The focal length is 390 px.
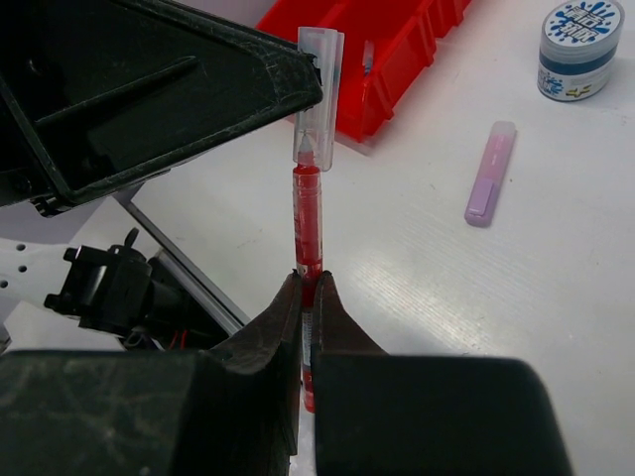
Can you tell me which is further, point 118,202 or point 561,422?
point 118,202

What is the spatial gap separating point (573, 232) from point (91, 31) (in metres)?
0.38

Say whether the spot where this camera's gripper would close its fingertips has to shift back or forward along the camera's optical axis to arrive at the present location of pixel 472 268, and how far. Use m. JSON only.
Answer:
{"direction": "forward", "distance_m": 0.219}

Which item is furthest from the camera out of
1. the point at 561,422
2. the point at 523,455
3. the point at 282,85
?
the point at 561,422

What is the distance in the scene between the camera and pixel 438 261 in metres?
0.39

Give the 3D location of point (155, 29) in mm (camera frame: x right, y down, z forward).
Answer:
(-48, -58, 108)

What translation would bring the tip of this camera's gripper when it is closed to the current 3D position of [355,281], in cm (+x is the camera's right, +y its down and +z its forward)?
(3.7, 3.0, 26.5)

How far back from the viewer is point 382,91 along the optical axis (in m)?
0.44

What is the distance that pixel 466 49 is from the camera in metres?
0.48

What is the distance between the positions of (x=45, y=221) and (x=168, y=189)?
201 millimetres

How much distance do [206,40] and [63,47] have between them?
0.142 ft

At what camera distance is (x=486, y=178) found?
0.39 m

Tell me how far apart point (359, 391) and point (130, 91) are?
11.3 centimetres

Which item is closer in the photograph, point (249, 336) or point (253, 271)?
point (249, 336)

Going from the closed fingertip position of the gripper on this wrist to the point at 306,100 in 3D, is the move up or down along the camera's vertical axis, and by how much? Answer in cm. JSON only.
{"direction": "up", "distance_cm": 5.7}

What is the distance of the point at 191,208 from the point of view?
0.57m

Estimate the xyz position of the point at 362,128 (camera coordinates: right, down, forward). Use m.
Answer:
(0.042, -0.122, 0.445)

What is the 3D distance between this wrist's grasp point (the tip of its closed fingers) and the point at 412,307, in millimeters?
250

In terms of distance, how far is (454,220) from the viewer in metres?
0.40

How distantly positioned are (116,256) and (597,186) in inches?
18.19

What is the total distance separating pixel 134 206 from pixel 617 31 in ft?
2.13

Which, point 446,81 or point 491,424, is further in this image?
point 446,81

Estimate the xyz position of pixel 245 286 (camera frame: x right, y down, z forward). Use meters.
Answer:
(-0.097, 0.061, 0.471)

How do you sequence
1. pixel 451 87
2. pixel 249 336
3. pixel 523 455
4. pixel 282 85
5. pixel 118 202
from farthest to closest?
pixel 118 202 → pixel 451 87 → pixel 282 85 → pixel 249 336 → pixel 523 455

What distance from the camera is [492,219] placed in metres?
0.38

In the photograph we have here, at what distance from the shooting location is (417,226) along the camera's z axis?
1.343 feet

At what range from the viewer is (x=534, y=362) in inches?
12.46
